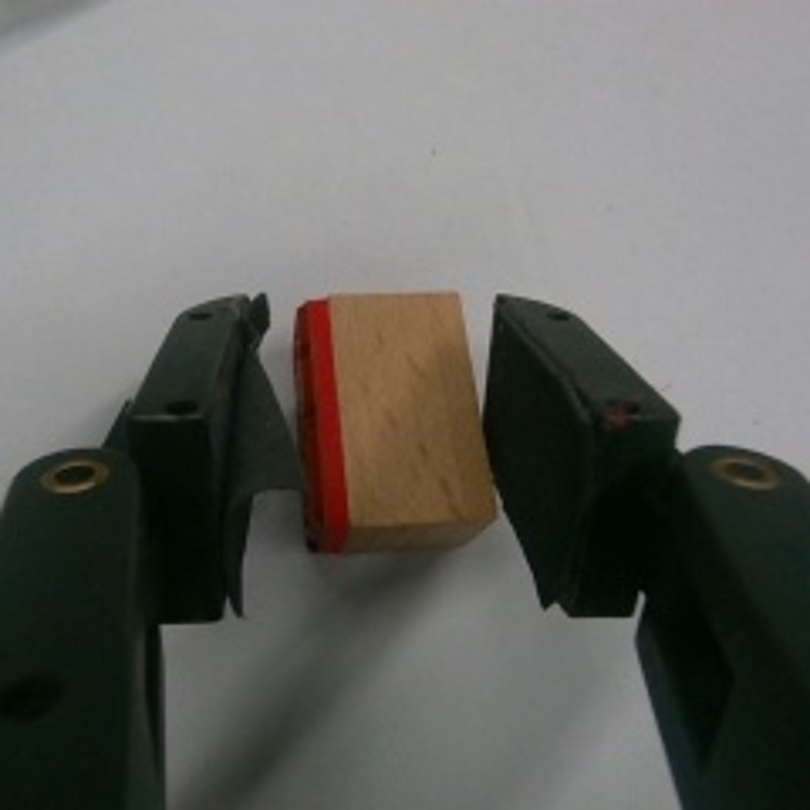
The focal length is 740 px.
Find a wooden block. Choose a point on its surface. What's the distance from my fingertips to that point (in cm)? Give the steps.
Where the fingertips would meet: at (367, 374), depth ≈ 10.8 cm
Wooden block: at (389, 430), depth ≈ 9.5 cm
Ahead = object depth − fingertip depth = 9.5 − 10.8 = -1.3 cm
Right of the fingertips ≈ 0.2 cm
Down from the fingertips ≈ 0.8 cm
Straight-line distance = √(ahead² + right² + down²) = √((-1.3)² + 0.2² + 0.8²) = 1.5 cm
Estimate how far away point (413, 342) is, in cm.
10.0
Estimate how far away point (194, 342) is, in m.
0.092
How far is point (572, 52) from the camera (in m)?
0.159
